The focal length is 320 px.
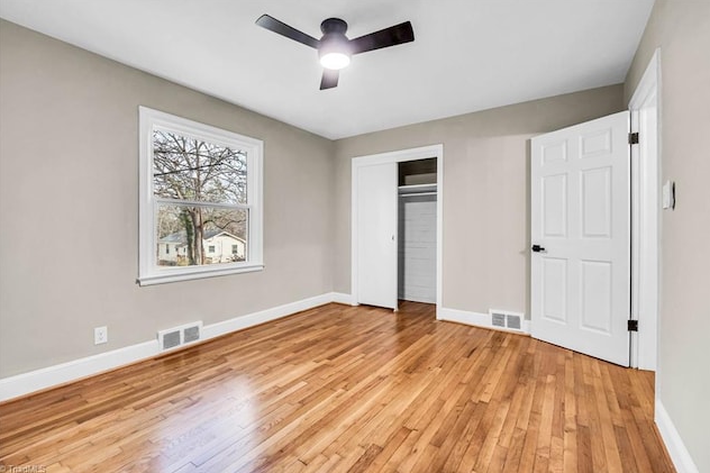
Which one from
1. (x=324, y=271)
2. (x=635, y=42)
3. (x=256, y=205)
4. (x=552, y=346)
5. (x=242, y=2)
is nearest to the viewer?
(x=242, y=2)

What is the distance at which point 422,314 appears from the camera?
4319 millimetres

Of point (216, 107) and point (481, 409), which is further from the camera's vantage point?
point (216, 107)

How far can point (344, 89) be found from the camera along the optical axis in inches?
126

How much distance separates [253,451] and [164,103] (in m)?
2.93

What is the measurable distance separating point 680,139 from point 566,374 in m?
1.81

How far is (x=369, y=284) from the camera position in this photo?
474cm

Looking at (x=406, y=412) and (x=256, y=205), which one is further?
(x=256, y=205)

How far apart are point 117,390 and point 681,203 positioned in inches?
139

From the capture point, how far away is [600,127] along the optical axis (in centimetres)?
280

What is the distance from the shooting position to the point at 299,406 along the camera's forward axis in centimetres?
205

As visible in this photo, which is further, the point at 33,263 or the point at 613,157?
the point at 613,157

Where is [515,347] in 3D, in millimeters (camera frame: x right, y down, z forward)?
(1536, 1065, 3074)

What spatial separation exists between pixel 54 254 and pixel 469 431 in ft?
9.86

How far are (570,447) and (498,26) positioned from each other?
2.58m

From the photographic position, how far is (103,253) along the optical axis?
2582mm

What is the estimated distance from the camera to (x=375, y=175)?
182 inches

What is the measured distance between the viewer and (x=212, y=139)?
3388 millimetres

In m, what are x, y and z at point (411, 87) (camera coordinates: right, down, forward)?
(0.56, -1.46, 3.14)

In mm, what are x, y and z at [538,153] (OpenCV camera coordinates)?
(1872, -847, 3262)

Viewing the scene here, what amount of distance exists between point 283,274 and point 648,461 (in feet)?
11.7

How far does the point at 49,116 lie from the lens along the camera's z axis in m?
2.32

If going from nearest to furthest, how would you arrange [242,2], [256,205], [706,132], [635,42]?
[706,132], [242,2], [635,42], [256,205]
